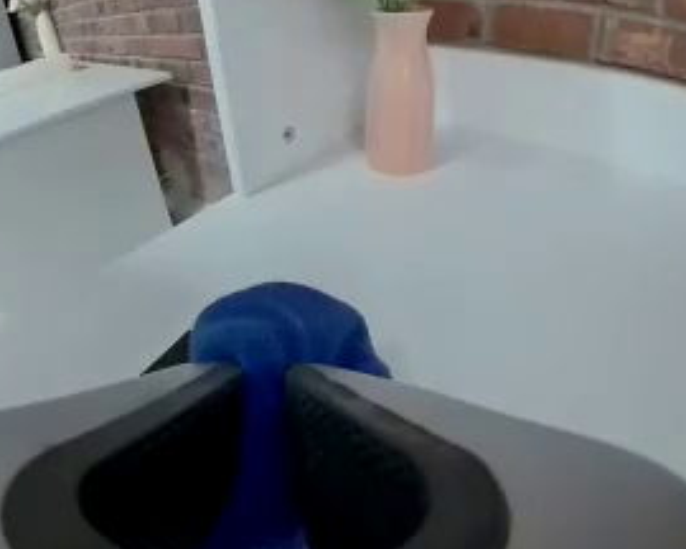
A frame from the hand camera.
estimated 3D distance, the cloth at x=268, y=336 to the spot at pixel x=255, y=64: 20.9 centimeters.
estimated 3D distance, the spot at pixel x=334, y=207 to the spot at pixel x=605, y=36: 32.8 centimeters.
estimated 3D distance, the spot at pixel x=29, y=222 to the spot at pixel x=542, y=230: 84.9 centimeters.
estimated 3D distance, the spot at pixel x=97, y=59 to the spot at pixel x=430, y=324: 130.1 centimeters.
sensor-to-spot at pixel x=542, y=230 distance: 25.8 centimeters.
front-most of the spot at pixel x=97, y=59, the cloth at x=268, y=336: The cloth at x=268, y=336.
